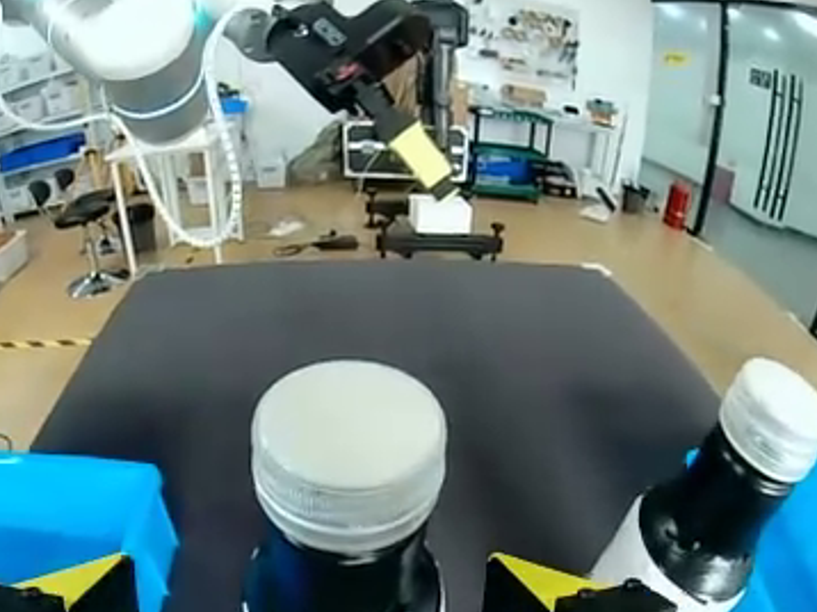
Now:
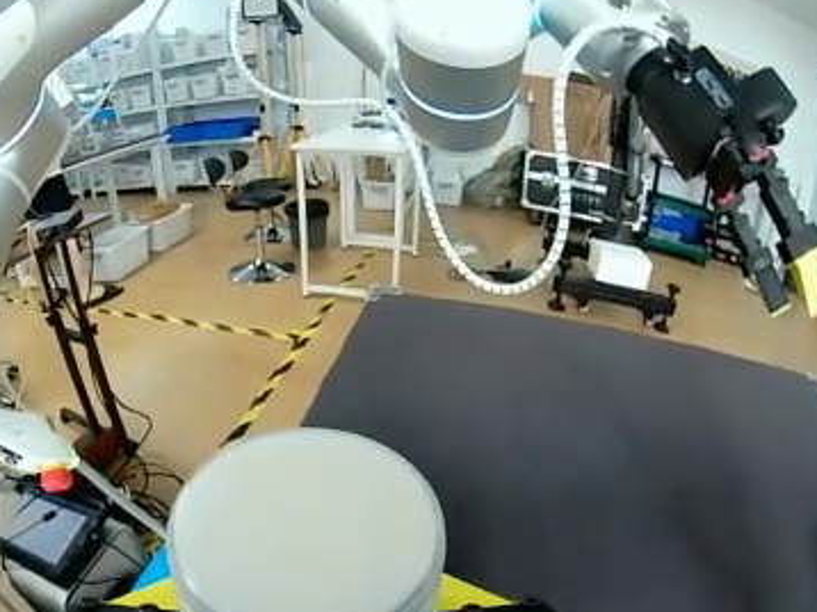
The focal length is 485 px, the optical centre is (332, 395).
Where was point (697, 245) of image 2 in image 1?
[528, 185]
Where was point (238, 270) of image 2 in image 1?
[76, 285]
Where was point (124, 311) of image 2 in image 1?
out of view
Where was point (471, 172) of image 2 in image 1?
[293, 153]
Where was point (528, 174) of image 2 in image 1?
[347, 145]
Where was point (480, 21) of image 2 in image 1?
[145, 36]
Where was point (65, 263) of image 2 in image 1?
out of view
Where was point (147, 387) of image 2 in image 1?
[2, 411]
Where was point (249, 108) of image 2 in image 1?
[74, 125]
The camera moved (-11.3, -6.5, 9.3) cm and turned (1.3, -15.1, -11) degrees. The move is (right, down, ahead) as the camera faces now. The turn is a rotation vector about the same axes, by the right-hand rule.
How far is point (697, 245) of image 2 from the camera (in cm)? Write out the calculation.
Same point in image 1: (528, 185)
Lens distortion: too large to triangulate
Depth by eye ≈ 291.4 cm
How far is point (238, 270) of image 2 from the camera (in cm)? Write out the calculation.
Same point in image 1: (76, 285)
Lens distortion: too large to triangulate
Depth by eye ≈ 252.1 cm
